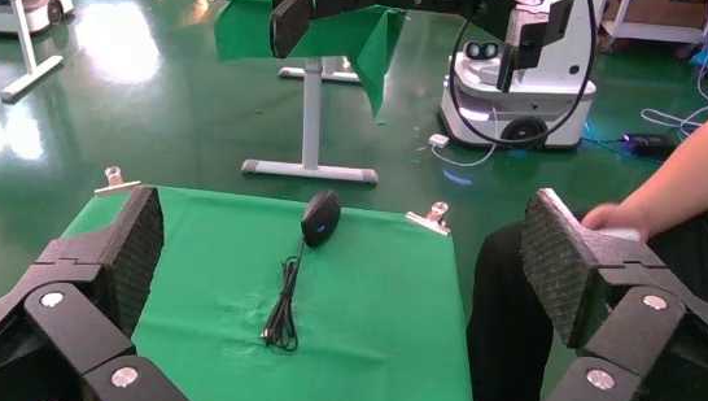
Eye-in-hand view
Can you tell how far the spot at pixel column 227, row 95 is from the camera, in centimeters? around 269.2 centimeters
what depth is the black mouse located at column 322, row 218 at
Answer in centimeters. around 85.5 centimeters
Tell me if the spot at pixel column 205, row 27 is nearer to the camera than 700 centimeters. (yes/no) yes
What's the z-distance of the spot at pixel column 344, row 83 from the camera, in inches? around 113.0 inches
